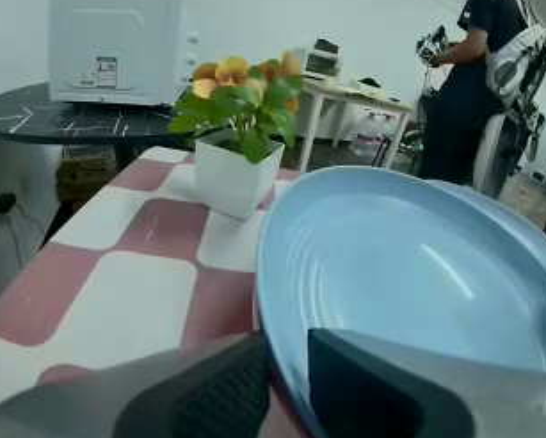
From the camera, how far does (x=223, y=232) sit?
22.6 centimetres

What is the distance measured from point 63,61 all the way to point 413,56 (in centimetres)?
352.5

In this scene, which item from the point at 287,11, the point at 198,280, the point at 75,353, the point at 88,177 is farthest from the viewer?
the point at 287,11

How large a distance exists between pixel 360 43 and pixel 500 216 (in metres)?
2.81

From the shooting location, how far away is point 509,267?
15.9 cm

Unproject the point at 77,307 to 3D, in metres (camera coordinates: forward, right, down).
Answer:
(0.138, -0.116, 0.055)

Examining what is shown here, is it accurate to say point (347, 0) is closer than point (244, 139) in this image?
No

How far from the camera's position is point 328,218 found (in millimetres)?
167

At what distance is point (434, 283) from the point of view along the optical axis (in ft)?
0.53

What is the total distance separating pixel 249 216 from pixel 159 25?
1.544 feet

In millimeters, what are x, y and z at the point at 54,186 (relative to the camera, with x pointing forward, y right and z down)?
(1041, -1018, -133)

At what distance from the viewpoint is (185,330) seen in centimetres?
14.6

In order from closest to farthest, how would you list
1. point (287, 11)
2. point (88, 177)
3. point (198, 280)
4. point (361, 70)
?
1. point (198, 280)
2. point (88, 177)
3. point (287, 11)
4. point (361, 70)

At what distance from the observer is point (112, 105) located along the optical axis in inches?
20.65

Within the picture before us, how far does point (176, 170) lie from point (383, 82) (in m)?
3.23

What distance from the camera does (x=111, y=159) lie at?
121.1 cm

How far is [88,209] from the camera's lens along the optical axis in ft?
0.70

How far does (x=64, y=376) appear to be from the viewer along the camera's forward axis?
10.5 centimetres

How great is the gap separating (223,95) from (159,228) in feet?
0.39

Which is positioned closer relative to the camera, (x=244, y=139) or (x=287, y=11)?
(x=244, y=139)

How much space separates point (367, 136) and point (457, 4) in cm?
227.2

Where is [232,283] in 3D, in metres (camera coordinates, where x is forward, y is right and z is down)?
(0.182, -0.028, 0.045)

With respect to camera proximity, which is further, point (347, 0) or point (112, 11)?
point (347, 0)
